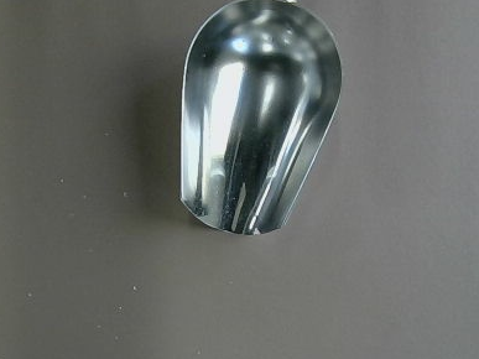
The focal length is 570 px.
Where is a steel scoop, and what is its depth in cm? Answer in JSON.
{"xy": [264, 69], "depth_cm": 36.5}
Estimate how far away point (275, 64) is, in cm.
36.3
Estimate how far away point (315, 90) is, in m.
0.358
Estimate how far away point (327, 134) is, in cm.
38.7
